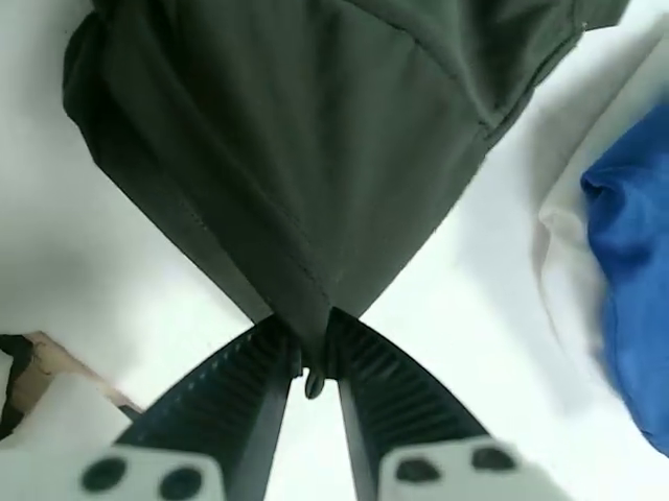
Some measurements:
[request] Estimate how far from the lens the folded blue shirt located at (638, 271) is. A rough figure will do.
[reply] 17 centimetres.
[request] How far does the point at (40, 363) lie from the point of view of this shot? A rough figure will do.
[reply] 17 centimetres.
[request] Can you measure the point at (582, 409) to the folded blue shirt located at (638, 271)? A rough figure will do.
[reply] 11 centimetres.
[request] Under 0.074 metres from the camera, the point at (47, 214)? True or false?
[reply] False.
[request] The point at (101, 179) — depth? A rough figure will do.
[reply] 16 centimetres.
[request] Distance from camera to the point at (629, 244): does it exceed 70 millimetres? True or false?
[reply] True.
